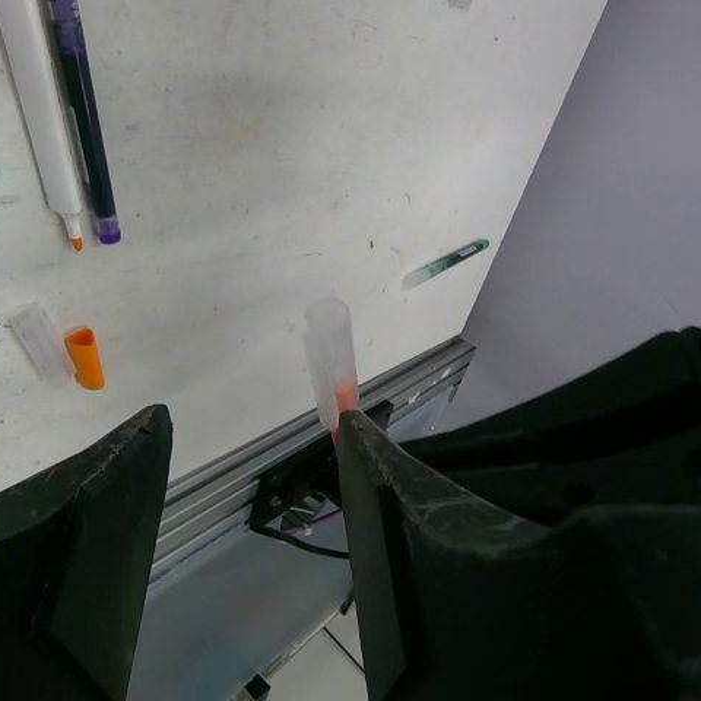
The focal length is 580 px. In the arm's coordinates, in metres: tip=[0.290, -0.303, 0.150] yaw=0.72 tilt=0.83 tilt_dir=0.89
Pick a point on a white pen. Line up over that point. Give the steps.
White pen: at (22, 25)
Going straight down, the gripper lands at: (0, 234)
Error right in the picture ≈ 0.026 m
Error up in the picture ≈ 0.068 m
Picture right, in the arm's axes = (cos(yaw), sin(yaw)) = (cos(0.72), sin(0.72)) = (0.752, 0.659)
Picture up, in the arm's axes = (-sin(yaw), cos(yaw)) = (-0.659, 0.752)
Move = error right · picture right + error up · picture up = 0.026 · (0.752, 0.659) + 0.068 · (-0.659, 0.752) = (-0.025, 0.068) m
New position = tip + move = (0.290, -0.303) + (-0.025, 0.068) = (0.265, -0.235) m
Distance to move = √((-0.025)² + 0.068²) = 0.072 m
Lined up to begin with (within 0.02 m)? 0.072 ≥ 0.02, so no
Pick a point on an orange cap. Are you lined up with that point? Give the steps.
Orange cap: at (81, 342)
Going straight down, the gripper lands at: (0, 234)
Error right in the picture ≈ 0.015 m
Error up in the picture ≈ -0.061 m
Picture right, in the arm's axes = (cos(yaw), sin(yaw)) = (cos(0.72), sin(0.72)) = (0.752, 0.659)
Picture up, in the arm's axes = (-sin(yaw), cos(yaw)) = (-0.659, 0.752)
Move = error right · picture right + error up · picture up = 0.015 · (0.752, 0.659) + (-0.061) · (-0.659, 0.752) = (0.051, -0.036) m
New position = tip + move = (0.290, -0.303) + (0.051, -0.036) = (0.341, -0.339) m
Distance to move = √(0.051² + (-0.036)²) = 0.062 m
Lined up (within 0.02 m)? 0.062 ≥ 0.02, so no
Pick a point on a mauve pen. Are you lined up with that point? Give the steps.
Mauve pen: at (70, 40)
Going straight down, the gripper lands at: (0, 234)
Error right in the picture ≈ 0.041 m
Error up in the picture ≈ 0.061 m
Picture right, in the arm's axes = (cos(yaw), sin(yaw)) = (cos(0.72), sin(0.72)) = (0.752, 0.659)
Picture up, in the arm's axes = (-sin(yaw), cos(yaw)) = (-0.659, 0.752)
Move = error right · picture right + error up · picture up = 0.041 · (0.752, 0.659) + 0.061 · (-0.659, 0.752) = (-0.009, 0.073) m
New position = tip + move = (0.290, -0.303) + (-0.009, 0.073) = (0.281, -0.230) m
Distance to move = √((-0.009)² + 0.073²) = 0.074 m
Lined up (within 0.02 m)? 0.074 ≥ 0.02, so no
